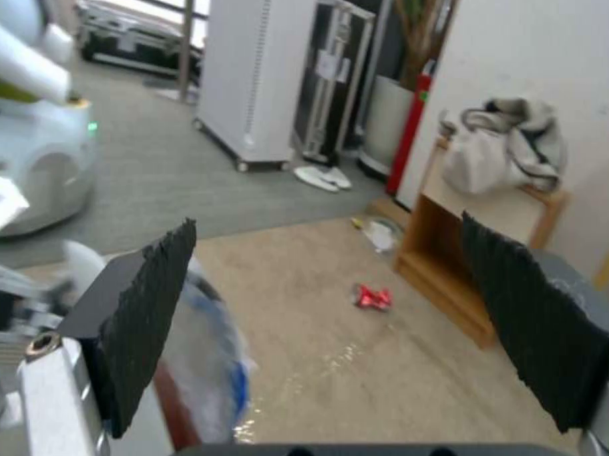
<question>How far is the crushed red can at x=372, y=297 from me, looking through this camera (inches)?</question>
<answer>Maybe 43.3 in.</answer>
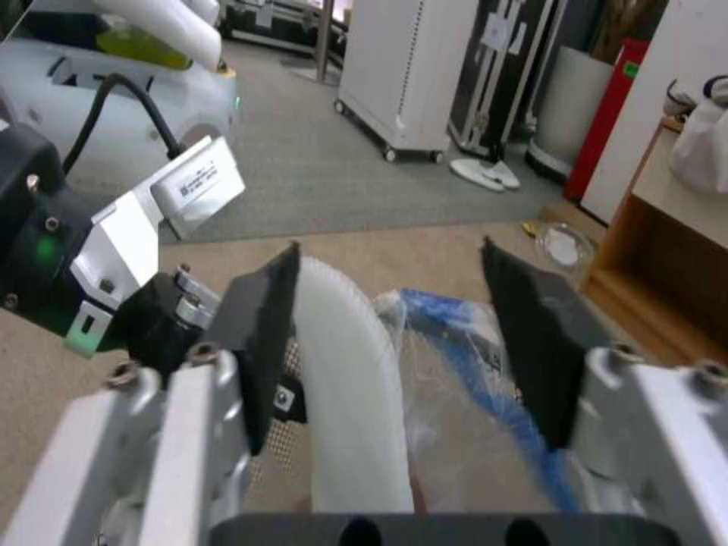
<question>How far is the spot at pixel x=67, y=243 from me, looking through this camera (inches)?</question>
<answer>Maybe 6.2 in.</answer>
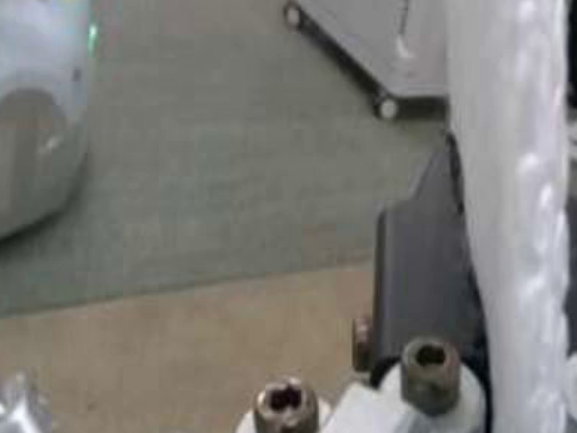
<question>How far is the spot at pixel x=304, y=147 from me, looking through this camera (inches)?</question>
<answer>Maybe 59.7 in.</answer>
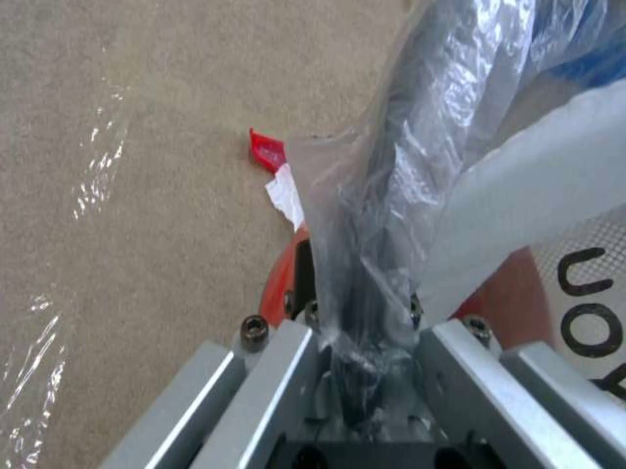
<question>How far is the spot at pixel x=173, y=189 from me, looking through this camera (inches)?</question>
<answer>Maybe 16.1 in.</answer>
